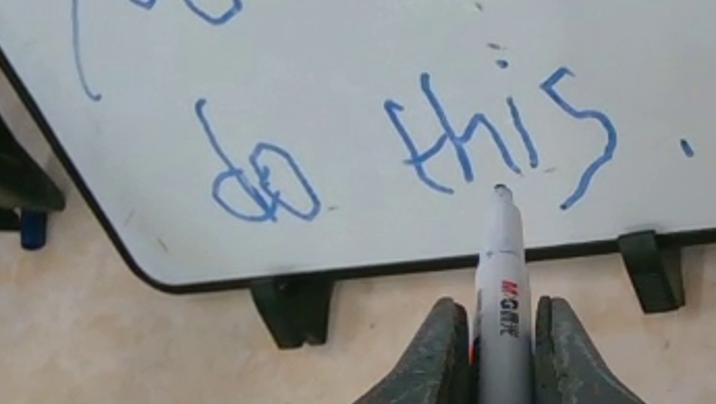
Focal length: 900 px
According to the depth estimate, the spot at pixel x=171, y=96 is 0.351 metres from the camera.
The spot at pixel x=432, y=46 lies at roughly 0.286 metres from the camera.
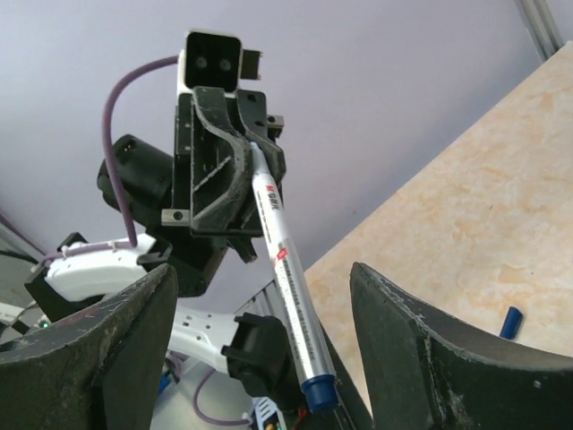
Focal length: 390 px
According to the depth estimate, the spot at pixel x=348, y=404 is 0.509 metres from the camera.
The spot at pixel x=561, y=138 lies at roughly 0.590 metres from the camera.
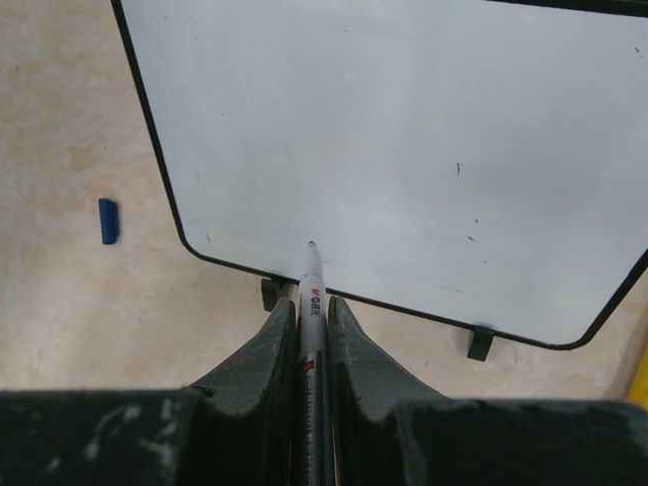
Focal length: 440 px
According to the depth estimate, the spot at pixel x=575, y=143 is 0.200 metres from the camera.
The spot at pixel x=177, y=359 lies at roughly 0.357 metres from the camera.
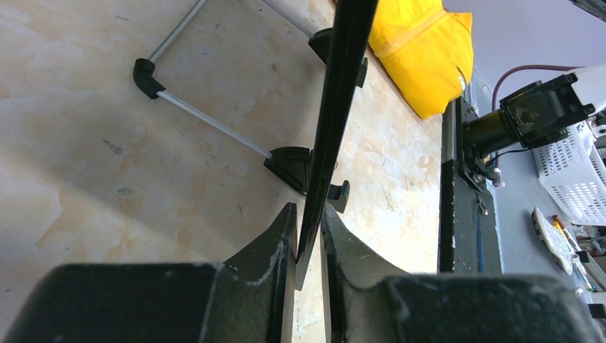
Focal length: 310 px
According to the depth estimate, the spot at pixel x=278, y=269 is 0.077 metres from the camera.
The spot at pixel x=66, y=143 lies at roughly 0.152 metres from the camera.
